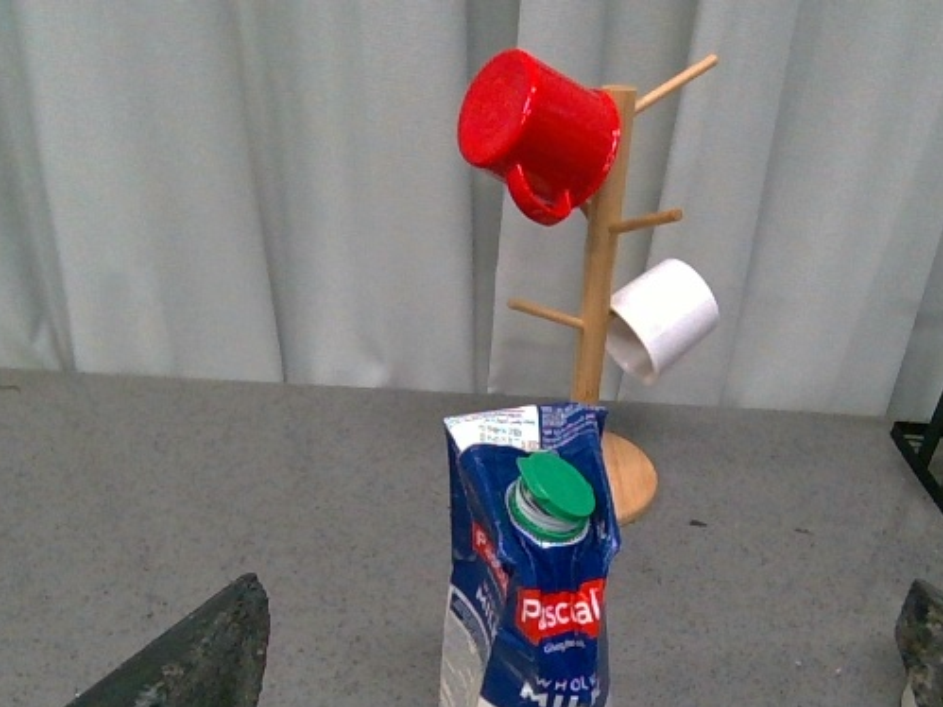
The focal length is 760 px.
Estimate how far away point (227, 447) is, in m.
0.63
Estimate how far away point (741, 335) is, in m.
0.70
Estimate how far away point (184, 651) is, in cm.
8.1
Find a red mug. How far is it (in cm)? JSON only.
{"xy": [539, 131], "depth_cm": 40.4}
